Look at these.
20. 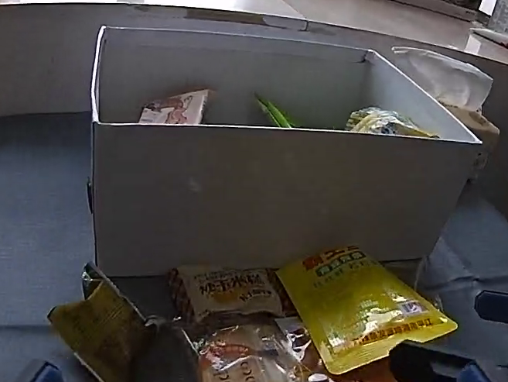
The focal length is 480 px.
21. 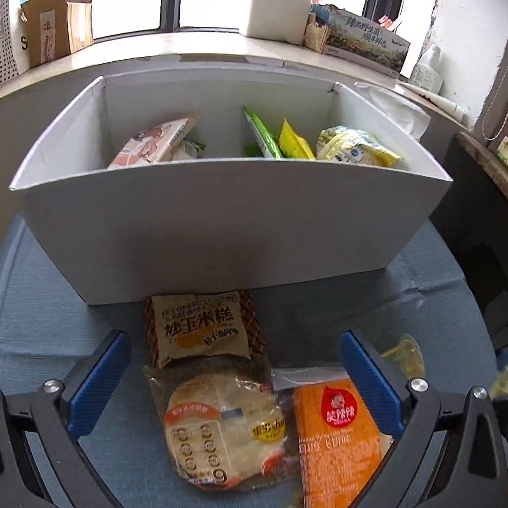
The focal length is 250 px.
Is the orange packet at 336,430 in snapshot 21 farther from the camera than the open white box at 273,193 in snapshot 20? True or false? False
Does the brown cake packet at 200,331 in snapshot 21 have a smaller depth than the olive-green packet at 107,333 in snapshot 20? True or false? True
